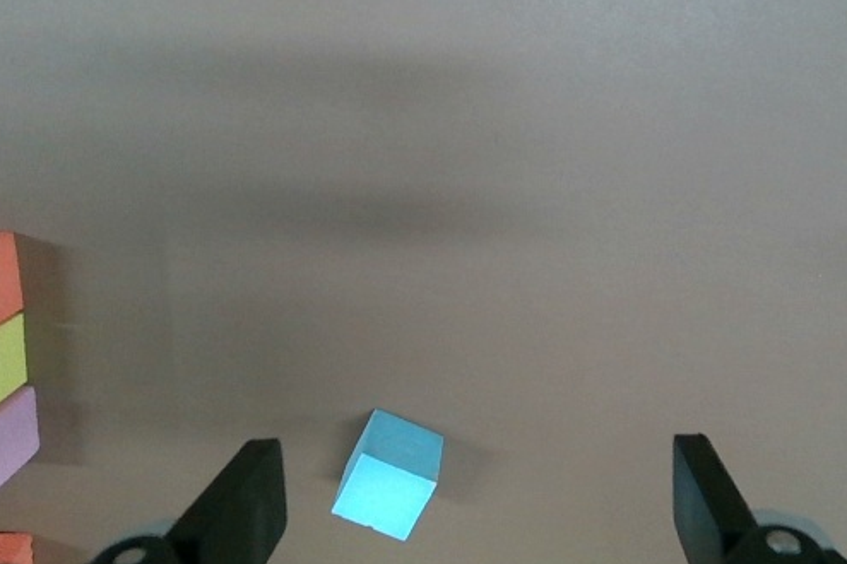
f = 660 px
The light blue cube @ (392, 470): which way does the pink block @ (4, 436) have to move to get there, right or left?
a. right
b. left

a

Considering only width, is the light blue cube @ (392, 470) narrow enough to pass between fingers opened to 3.4 inches?
a. No
b. Yes

b

